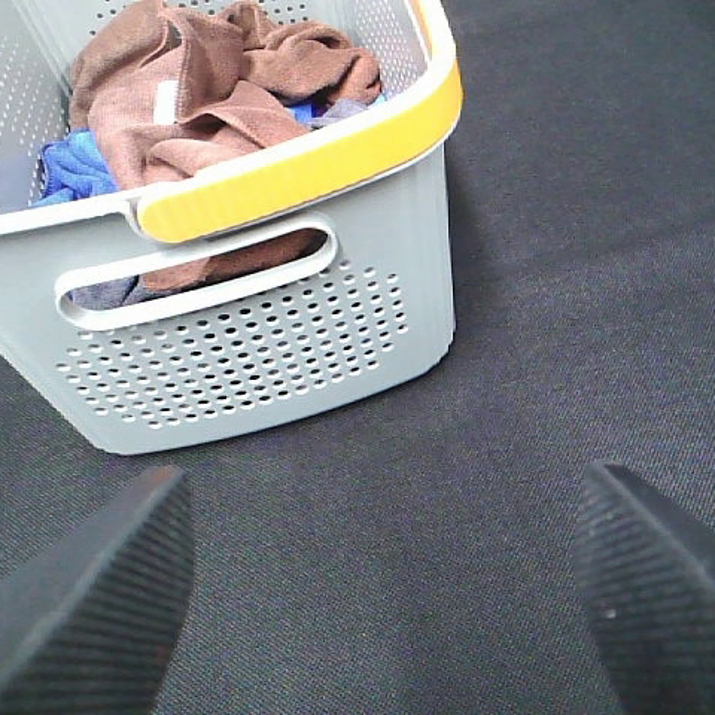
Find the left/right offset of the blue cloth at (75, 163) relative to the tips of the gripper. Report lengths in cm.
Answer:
Left: 19.5 cm.
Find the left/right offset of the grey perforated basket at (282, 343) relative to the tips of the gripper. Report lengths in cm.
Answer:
Left: 4.6 cm.
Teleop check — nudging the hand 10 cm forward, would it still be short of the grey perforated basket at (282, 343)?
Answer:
Yes.
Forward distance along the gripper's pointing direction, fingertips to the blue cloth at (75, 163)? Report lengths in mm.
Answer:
About 391 mm.
